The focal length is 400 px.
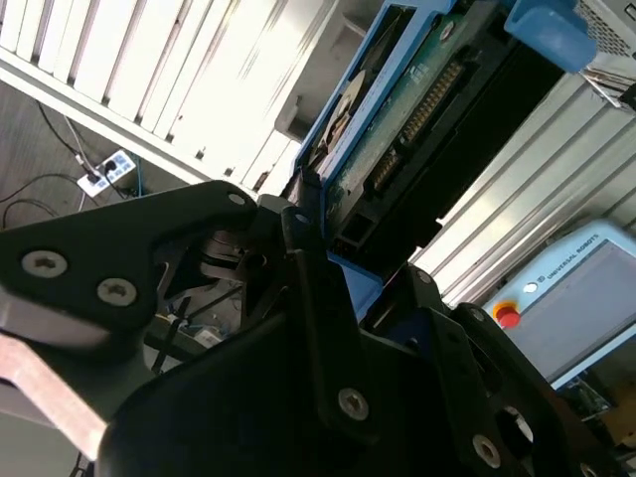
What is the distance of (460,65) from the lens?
10.2cm

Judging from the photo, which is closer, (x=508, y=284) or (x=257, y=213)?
(x=257, y=213)

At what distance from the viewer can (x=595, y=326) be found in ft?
1.908

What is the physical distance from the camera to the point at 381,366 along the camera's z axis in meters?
0.084

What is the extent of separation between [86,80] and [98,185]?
109.9 centimetres

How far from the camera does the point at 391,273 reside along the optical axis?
0.130 meters

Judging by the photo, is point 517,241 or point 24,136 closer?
point 517,241

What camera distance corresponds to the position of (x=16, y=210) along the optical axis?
4.934 ft

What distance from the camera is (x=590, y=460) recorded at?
8.2 cm

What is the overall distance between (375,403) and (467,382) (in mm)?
28

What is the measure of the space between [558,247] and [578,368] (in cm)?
26.1

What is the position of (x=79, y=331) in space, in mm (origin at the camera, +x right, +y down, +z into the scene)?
(-37, 15, 62)

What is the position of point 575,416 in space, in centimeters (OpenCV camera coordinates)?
(6.2, 4.3, 9.3)

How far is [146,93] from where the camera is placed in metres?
0.449

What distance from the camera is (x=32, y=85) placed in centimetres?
43.9

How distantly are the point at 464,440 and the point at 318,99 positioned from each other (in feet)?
1.348

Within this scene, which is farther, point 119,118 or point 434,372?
point 119,118

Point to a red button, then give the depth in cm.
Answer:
(508,318), 53.9 cm
